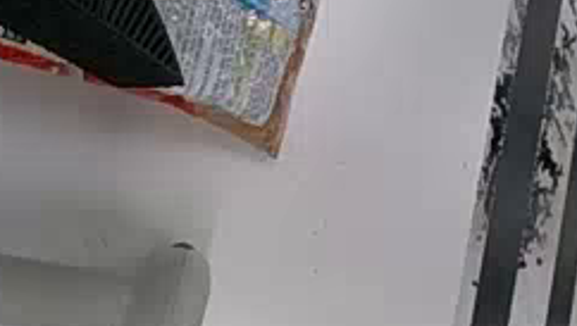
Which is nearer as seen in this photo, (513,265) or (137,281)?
(137,281)

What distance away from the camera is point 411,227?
0.480 m

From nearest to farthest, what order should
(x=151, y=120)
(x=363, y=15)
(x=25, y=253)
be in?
(x=25, y=253) < (x=151, y=120) < (x=363, y=15)

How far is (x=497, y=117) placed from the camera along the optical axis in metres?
2.017

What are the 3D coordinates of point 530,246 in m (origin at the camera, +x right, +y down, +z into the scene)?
(1.113, 0.381, 2.236)

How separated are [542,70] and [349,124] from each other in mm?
2188

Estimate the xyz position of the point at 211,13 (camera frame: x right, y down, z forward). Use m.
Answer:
(-0.040, -0.081, 0.297)

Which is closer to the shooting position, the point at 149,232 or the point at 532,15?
the point at 149,232

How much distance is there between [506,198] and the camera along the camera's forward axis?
6.826 ft

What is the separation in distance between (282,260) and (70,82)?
0.181 meters

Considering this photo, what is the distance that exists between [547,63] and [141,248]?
2424mm

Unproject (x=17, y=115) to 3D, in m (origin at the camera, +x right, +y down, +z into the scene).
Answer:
(-0.132, -0.023, 0.280)

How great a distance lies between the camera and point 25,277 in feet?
0.915

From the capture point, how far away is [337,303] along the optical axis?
0.419 m

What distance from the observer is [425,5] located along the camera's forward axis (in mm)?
494

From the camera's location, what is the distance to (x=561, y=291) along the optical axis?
248.1 centimetres

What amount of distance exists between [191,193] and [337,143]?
0.436 feet

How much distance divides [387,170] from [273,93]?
163mm

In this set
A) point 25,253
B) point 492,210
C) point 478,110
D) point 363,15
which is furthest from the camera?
point 492,210

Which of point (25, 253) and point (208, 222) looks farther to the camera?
point (208, 222)

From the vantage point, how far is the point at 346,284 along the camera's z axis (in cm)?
42.7

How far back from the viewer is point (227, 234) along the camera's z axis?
0.355 metres

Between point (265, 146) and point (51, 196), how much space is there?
0.434 ft
